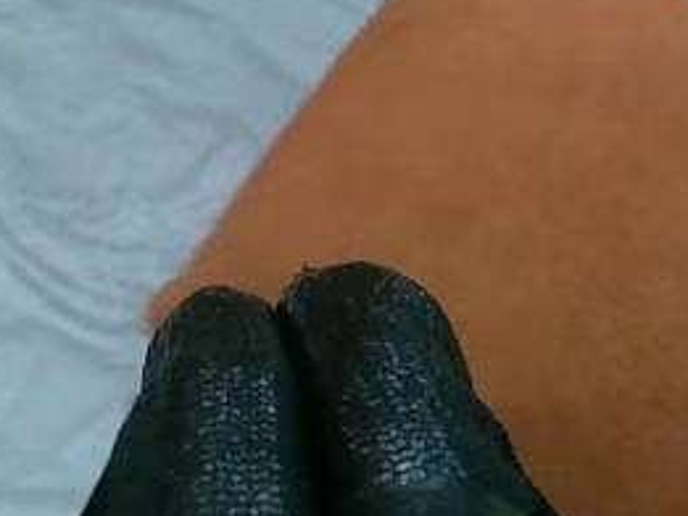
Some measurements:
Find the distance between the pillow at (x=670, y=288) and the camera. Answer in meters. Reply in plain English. The pillow at (x=670, y=288) is at a depth of 0.338 meters.
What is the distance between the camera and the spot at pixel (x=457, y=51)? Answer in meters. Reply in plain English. The z-distance from the camera to the spot at pixel (x=457, y=51) is 0.436 meters.
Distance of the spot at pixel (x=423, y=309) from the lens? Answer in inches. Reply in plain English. The camera is separated from the spot at pixel (x=423, y=309) by 3.4 inches.
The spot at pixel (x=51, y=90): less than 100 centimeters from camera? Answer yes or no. Yes
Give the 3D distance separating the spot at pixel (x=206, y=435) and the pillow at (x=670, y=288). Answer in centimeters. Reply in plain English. The vector from the spot at pixel (x=206, y=435) to the pillow at (x=670, y=288) has a length of 29.1 centimeters.
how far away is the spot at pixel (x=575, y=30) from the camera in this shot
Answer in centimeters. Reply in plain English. The spot at pixel (x=575, y=30) appears at a camera distance of 41.7 centimeters.
